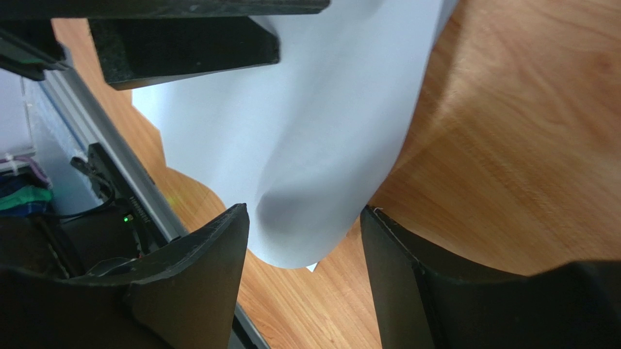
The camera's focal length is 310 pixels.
Looking down the gripper's axis, the fingertips are behind the sheet at column 283, row 132 by 40 mm.
The left-right offset of the sheet at column 283, row 132 with respect to the end effector is 12 mm left.
